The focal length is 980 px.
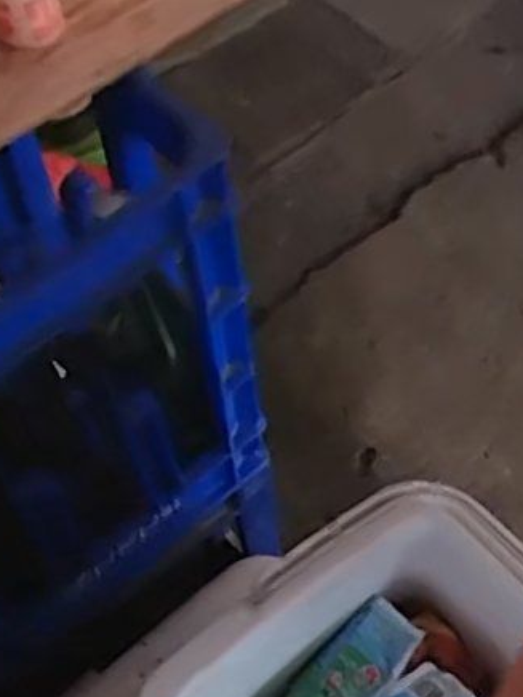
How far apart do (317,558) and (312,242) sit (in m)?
0.993

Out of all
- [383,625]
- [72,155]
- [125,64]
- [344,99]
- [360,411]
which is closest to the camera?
[383,625]

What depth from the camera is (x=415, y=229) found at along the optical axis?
1498 millimetres

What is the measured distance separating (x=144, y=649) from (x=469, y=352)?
76.3 centimetres

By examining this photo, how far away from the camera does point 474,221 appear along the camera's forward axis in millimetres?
1508

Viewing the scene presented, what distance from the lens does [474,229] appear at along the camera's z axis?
1.499 meters

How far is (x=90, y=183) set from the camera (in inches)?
30.37

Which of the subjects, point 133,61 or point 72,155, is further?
point 72,155

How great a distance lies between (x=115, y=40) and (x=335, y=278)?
0.837 meters

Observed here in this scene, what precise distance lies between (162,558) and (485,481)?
0.542 meters

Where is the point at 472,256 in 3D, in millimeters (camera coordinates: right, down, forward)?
(318, -136, 1471)

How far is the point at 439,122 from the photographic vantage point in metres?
1.619

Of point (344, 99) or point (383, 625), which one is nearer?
point (383, 625)

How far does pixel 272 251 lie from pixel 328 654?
3.027 ft

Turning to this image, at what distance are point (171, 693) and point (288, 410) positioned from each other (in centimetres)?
83.6

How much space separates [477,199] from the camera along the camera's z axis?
154.2cm

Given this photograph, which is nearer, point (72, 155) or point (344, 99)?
point (72, 155)

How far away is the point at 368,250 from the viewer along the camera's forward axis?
147.0 cm

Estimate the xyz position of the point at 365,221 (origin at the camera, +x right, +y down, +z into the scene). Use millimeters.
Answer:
(159, -189, 1500)

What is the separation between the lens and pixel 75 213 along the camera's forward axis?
0.792 m

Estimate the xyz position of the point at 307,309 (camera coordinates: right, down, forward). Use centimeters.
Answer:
(6.7, -5.3, 138.5)

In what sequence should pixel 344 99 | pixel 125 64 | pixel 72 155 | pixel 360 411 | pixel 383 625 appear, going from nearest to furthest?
pixel 383 625, pixel 125 64, pixel 72 155, pixel 360 411, pixel 344 99

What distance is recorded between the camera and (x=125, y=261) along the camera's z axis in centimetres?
56.2
